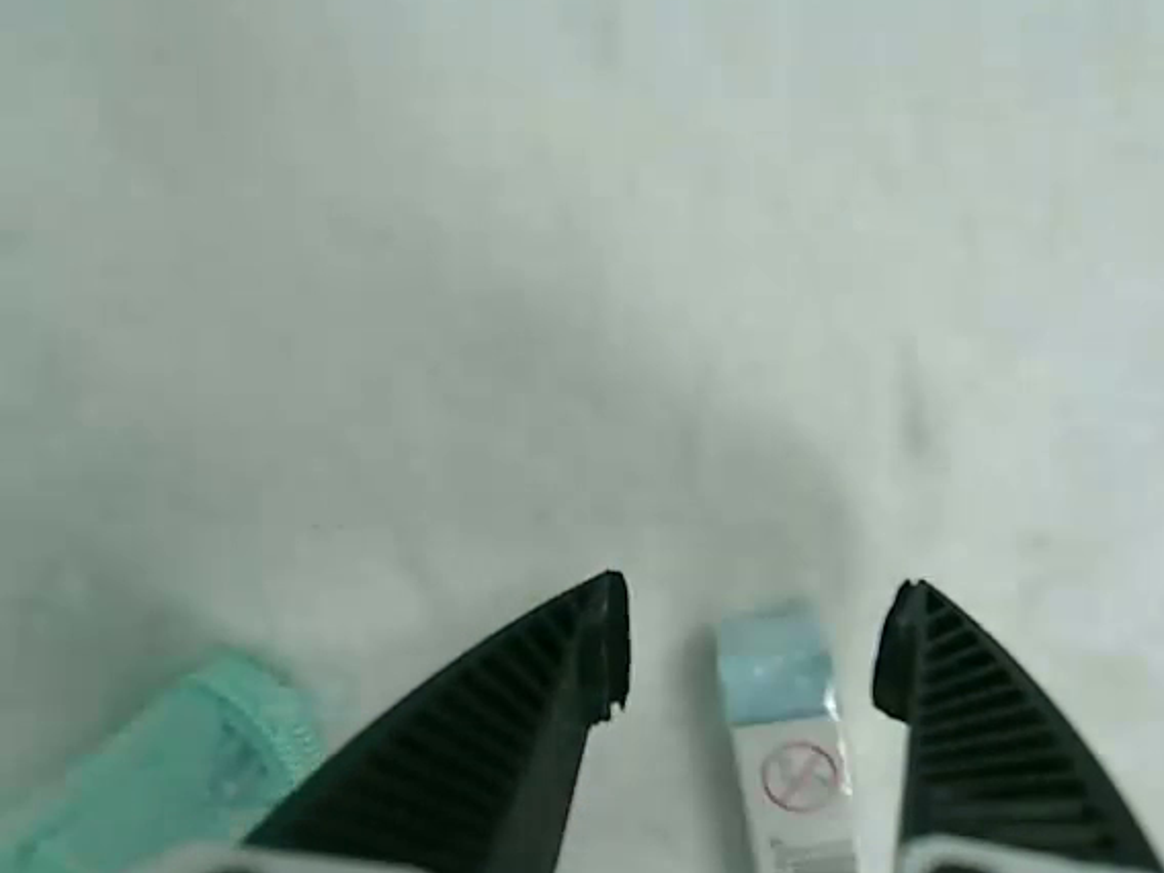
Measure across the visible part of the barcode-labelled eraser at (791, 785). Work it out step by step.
True size ≈ 1.9 cm
Edge pixels: (741, 793), (846, 777)
Apparent size = √((846 - 741)² + (793 - 777)²) = 106 px
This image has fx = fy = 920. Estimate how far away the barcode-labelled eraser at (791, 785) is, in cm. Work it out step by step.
Depth = focal length × true size / apparent size = 920 × 1.9 / 106 = 16.5 cm
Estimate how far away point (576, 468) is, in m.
0.155
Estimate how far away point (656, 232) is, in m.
0.145
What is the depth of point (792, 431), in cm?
15.6
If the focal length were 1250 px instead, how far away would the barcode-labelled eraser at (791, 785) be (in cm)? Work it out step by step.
Depth = focal length × true size / apparent size = 1250 × 1.9 / 106 = 22.4 cm
